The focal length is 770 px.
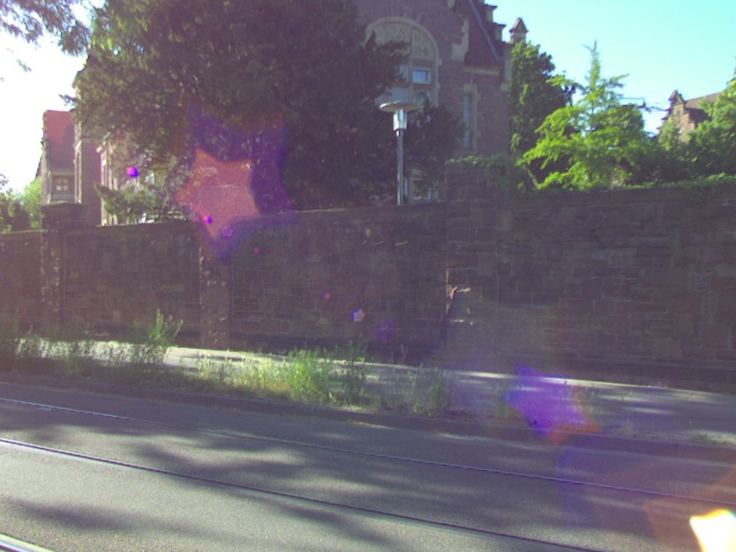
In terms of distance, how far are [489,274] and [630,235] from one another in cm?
182

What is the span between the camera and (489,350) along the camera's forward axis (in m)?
10.5

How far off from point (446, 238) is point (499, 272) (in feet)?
2.91

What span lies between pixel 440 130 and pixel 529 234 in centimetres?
980

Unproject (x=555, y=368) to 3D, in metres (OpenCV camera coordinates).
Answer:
(2.32, 1.13, 10.05)

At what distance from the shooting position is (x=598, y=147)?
4580 centimetres

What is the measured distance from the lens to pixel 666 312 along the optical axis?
31.1 ft

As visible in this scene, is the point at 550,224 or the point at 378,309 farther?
the point at 378,309

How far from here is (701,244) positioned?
30.4 feet

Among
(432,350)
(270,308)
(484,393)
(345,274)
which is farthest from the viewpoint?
(270,308)

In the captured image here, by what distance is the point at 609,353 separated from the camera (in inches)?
386

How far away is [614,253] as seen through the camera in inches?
385

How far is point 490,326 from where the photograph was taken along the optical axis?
10.5m

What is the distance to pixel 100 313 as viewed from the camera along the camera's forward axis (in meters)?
15.0

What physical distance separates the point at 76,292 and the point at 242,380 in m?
7.63

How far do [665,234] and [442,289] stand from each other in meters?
2.94

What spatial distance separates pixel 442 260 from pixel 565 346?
200cm

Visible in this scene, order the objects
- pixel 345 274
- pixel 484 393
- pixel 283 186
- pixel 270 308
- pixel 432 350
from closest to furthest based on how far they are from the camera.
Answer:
1. pixel 484 393
2. pixel 432 350
3. pixel 345 274
4. pixel 270 308
5. pixel 283 186

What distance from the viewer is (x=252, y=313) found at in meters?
12.9

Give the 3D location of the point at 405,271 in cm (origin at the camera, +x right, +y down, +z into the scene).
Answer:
(51, -7, 1127)

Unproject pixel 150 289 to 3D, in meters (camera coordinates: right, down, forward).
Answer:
(-4.13, 0.26, 14.22)

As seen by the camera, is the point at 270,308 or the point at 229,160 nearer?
the point at 270,308

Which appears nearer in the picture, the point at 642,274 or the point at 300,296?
the point at 642,274
